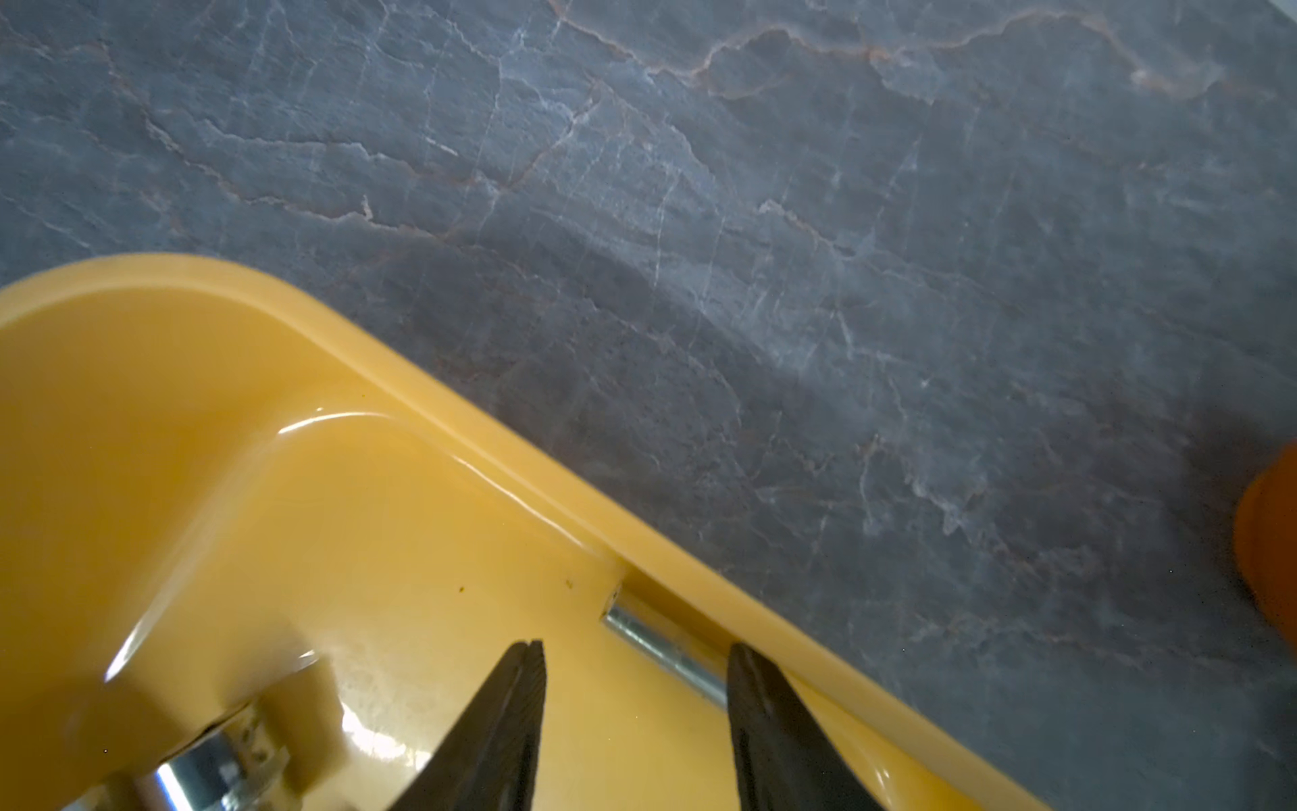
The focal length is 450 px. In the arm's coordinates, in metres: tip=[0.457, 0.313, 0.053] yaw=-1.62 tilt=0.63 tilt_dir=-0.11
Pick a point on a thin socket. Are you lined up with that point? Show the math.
Thin socket: pixel (659, 649)
Going straight down, the gripper lands at: (632, 619)
Gap right in the image ≈ 0.007 m
Gap up in the image ≈ -0.008 m
Image right, in the arm's axes = (cos(yaw), sin(yaw)) = (cos(-1.62), sin(-1.62)) = (-0.049, -0.999)
Image up, in the arm's axes = (-sin(yaw), cos(yaw)) = (0.999, -0.049)
Move = gap right * image right + gap up * image up = 0.007 * (-0.049, -0.999) + (-0.008) * (0.999, -0.049) = (-0.008, -0.007) m
Goal = tip + move = (0.457, 0.313) + (-0.008, -0.007) = (0.449, 0.306) m
Length of the move = sqrt((-0.008)^2 + (-0.007)^2) = 0.011 m
Lined up (within 0.02 m)? 0.011 < 0.02, so yes
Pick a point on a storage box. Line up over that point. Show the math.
Storage box: pixel (210, 492)
Going straight down, the gripper lands at: (632, 619)
Gap right in the image ≈ -0.119 m
Gap up in the image ≈ 0.031 m
Image right, in the arm's axes = (cos(yaw), sin(yaw)) = (cos(-1.62), sin(-1.62)) = (-0.049, -0.999)
Image up, in the arm's axes = (-sin(yaw), cos(yaw)) = (0.999, -0.049)
Move = gap right * image right + gap up * image up = -0.119 * (-0.049, -0.999) + 0.031 * (0.999, -0.049) = (0.037, 0.117) m
Goal = tip + move = (0.457, 0.313) + (0.037, 0.117) = (0.494, 0.430) m
Length of the move = sqrt(0.037^2 + 0.117^2) = 0.123 m
Lined up before the move (within 0.02 m)? 0.123 >= 0.02, so no
